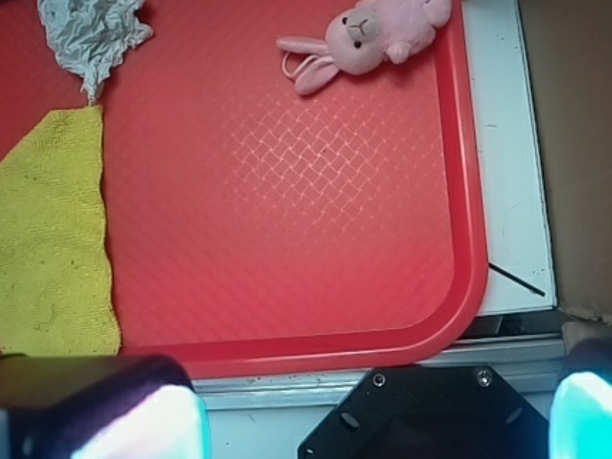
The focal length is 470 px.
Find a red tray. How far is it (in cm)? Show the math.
Position in the image: (329, 251)
Endpoints: (104, 153), (471, 111)
Size in pixels = sqrt((471 - 104)^2 + (153 - 111)^2) = 369 px
Physical size: about 23.4 cm
Distance from the camera = focal length * physical size / size in pixels = 470 * 23.4 / 369 = 29.8 cm
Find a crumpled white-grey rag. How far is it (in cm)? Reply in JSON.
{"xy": [90, 20], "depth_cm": 27.9}
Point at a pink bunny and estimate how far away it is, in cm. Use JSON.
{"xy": [375, 32], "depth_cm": 26.8}
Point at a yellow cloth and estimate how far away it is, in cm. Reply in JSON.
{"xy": [37, 231], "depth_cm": 29.2}
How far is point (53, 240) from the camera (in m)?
0.291
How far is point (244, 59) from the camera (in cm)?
30.0
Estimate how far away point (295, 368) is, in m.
0.277
